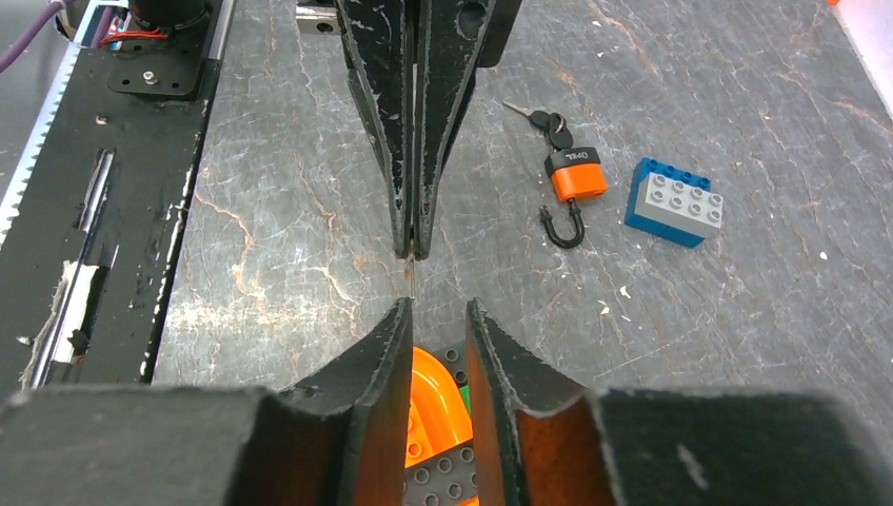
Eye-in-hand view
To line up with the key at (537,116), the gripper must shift right.
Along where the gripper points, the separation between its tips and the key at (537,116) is 0.29 metres.
